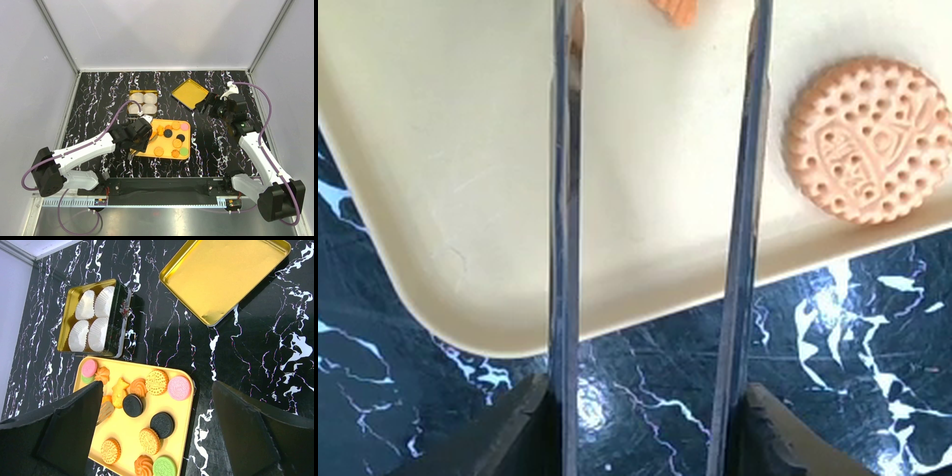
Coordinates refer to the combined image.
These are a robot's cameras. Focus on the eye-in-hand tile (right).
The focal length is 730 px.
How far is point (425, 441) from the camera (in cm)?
25.5
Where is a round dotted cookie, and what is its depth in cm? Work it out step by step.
Pixel: (867, 138)
Edges: (868, 56), (868, 223)
Size in the image = 223 - 56 = 167 px
True size ≈ 4.8 cm
Depth = focal length * true size / size in the image = 730 * 4.8 / 167 = 21.0 cm
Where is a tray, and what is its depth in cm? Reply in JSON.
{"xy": [393, 75], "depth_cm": 20.8}
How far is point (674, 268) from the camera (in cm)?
23.3
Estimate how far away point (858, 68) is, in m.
0.20
